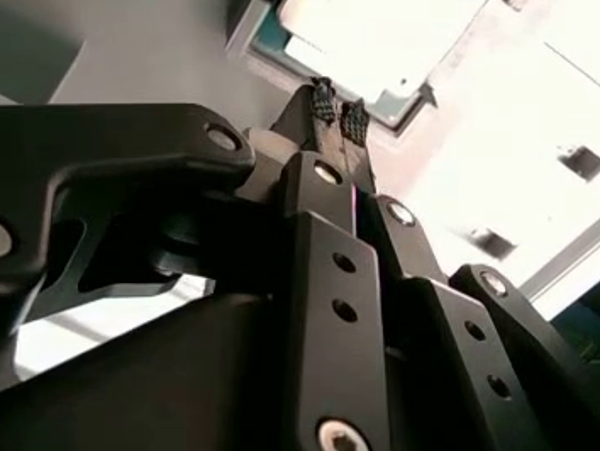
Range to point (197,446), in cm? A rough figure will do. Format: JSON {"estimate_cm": 7}
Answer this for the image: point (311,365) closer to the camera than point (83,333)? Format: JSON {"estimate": true}
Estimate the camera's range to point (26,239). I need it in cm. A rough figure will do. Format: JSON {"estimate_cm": 8}
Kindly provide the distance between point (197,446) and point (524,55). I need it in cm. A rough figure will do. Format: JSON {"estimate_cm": 17}
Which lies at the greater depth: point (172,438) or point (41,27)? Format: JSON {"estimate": "point (41,27)"}
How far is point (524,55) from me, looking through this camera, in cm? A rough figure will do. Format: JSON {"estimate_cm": 20}
